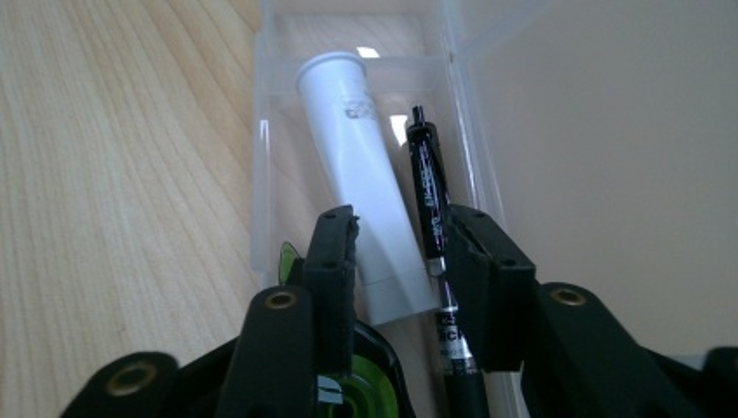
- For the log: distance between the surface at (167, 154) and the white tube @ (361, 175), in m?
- Around 0.08m.
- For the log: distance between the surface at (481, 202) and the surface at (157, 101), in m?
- Around 0.13m.
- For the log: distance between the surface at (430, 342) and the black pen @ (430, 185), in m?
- Around 0.05m.
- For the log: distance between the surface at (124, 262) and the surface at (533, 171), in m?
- Around 0.15m.
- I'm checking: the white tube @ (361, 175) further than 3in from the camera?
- Yes.
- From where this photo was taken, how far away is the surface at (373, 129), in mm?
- Around 122mm.
